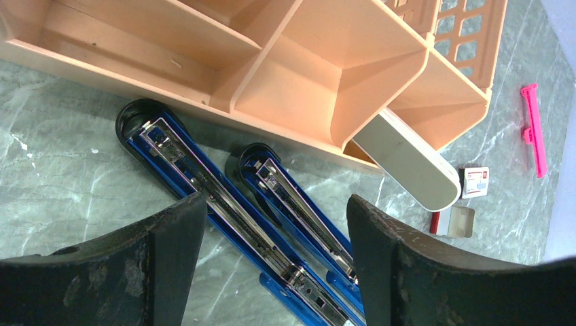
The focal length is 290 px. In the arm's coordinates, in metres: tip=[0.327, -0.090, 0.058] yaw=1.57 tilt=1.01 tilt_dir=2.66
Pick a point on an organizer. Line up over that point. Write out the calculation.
Organizer: pixel (284, 69)
Going straight down, the gripper lands at: (243, 191)
Gap right in the image ≈ 0.021 m
Gap up in the image ≈ 0.073 m
Image right, in the arm's axes = (cos(yaw), sin(yaw)) = (cos(1.57), sin(1.57)) = (0.001, 1.000)
Image up, in the arm's axes = (-sin(yaw), cos(yaw)) = (-1.000, 0.001)
Move = gap right · image right + gap up · image up = 0.021 · (0.001, 1.000) + 0.073 · (-1.000, 0.001) = (-0.073, 0.021) m
New position = tip + move = (0.327, -0.090) + (-0.073, 0.021) = (0.254, -0.069) m
Length of the move = √((-0.073)² + 0.021²) = 0.076 m
Lined up before moving (within 0.02 m)? 0.076 ≥ 0.02, so no
